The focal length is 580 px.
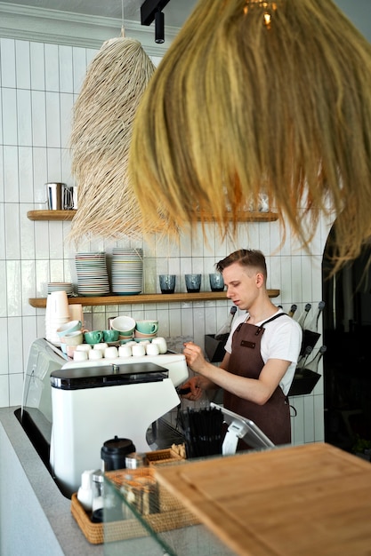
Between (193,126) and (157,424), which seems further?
(157,424)

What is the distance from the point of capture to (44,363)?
8.55ft

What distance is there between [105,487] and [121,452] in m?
0.25

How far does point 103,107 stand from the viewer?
6.10 ft

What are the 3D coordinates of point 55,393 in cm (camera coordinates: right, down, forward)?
(-42, 37, 187)

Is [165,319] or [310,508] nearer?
[310,508]

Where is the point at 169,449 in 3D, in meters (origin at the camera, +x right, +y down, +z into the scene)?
(-0.05, 0.51, 1.74)

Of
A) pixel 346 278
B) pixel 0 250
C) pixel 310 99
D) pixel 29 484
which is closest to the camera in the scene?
pixel 310 99

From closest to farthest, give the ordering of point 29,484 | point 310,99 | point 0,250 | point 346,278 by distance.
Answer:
1. point 310,99
2. point 29,484
3. point 0,250
4. point 346,278

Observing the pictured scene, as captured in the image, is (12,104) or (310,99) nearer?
(310,99)

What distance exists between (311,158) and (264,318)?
2.12 m

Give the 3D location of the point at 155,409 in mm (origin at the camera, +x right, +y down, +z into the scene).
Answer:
(-100, 435, 1938)

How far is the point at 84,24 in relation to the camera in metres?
3.35

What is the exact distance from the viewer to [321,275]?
4141mm

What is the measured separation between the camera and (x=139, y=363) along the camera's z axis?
2.11 meters

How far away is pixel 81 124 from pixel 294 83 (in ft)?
4.15

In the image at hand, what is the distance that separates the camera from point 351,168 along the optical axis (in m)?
0.78

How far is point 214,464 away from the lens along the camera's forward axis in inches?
40.2

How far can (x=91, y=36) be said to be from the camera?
341 cm

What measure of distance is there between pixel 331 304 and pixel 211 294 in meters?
1.46

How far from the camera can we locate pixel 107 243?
3.53m

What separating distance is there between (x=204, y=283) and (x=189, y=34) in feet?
9.48

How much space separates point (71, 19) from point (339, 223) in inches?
117
